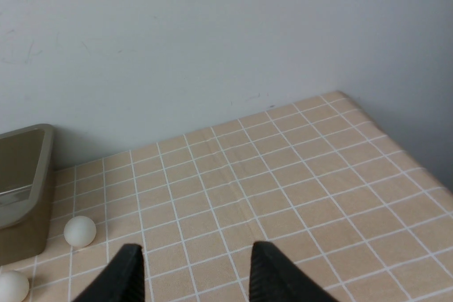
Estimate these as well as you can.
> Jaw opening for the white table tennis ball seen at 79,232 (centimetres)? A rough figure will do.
4 cm
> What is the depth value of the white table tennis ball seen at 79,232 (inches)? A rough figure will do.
20 in
